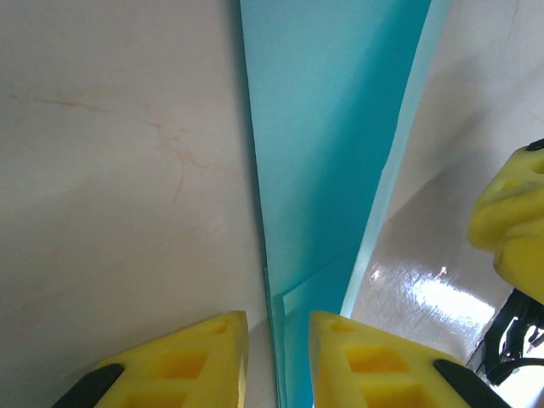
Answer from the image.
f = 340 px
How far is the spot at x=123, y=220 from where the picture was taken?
7 centimeters
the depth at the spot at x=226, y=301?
10 centimeters
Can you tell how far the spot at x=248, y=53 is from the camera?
8 centimeters
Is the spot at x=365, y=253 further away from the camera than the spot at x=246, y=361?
yes
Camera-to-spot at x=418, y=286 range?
17 centimeters
